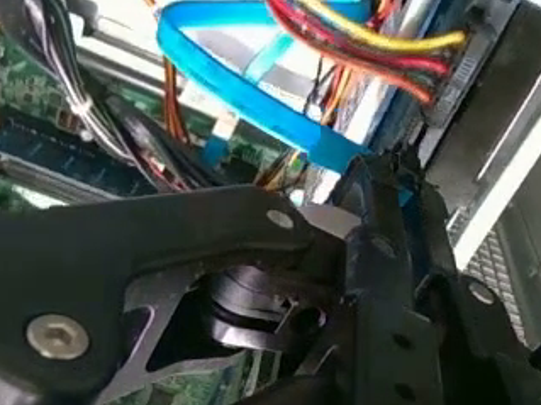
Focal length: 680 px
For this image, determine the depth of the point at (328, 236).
11.8 cm
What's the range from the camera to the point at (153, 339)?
9.8 cm
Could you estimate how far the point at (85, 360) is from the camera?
7.1 cm
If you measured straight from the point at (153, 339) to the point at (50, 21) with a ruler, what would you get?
16.4 cm
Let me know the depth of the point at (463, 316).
11.2 cm
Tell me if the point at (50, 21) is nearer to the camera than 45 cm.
Yes
